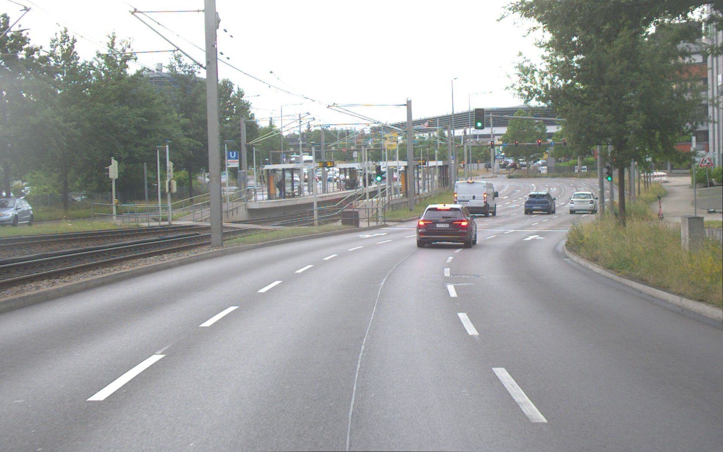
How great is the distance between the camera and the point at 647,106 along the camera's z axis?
114ft

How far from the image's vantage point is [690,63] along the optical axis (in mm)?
34729

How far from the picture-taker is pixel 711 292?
18.6 metres

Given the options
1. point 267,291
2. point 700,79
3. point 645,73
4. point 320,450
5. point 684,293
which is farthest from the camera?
point 645,73

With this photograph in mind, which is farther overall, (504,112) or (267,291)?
(504,112)

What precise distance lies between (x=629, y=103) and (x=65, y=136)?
4929 centimetres

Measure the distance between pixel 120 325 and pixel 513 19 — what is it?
30.0ft

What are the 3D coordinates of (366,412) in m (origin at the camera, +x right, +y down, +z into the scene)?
(0.05, 1.39, 9.47)

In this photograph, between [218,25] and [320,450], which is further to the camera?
[218,25]

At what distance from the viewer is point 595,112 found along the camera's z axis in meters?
35.9

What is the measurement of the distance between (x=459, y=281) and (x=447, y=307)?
6047 mm

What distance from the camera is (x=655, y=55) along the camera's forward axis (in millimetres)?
37166

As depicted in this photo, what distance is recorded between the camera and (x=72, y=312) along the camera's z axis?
56.8 ft

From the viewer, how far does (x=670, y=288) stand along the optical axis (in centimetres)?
2122

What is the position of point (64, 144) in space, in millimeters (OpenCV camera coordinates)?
(-17749, -4588, 77762)

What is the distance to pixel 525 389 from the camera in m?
10.7

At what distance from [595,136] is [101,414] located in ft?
93.0

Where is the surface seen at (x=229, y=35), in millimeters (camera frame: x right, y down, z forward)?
(-3933, -5568, 39020)

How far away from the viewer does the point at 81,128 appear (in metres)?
79.5

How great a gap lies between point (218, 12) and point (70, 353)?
2670 cm

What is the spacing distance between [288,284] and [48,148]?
5918 cm

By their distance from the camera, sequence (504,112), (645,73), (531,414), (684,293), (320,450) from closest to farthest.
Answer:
(320,450) < (531,414) < (684,293) < (645,73) < (504,112)
